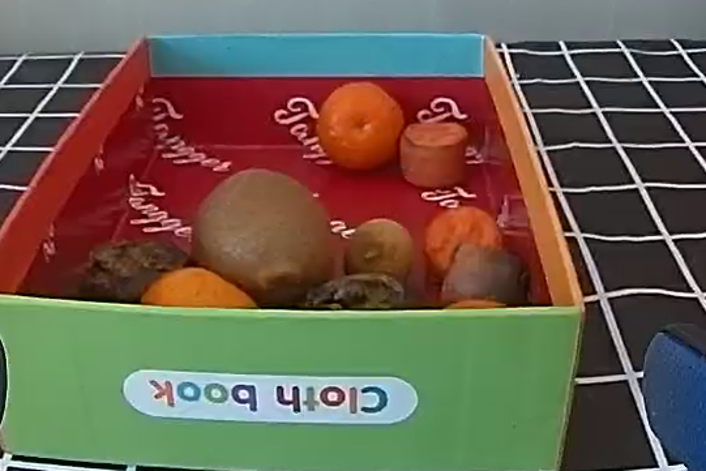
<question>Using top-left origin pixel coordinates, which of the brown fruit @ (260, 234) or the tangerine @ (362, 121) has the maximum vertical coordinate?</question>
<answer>The brown fruit</answer>
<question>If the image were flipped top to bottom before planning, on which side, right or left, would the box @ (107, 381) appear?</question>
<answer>Left</answer>
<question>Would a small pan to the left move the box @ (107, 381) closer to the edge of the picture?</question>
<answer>No</answer>
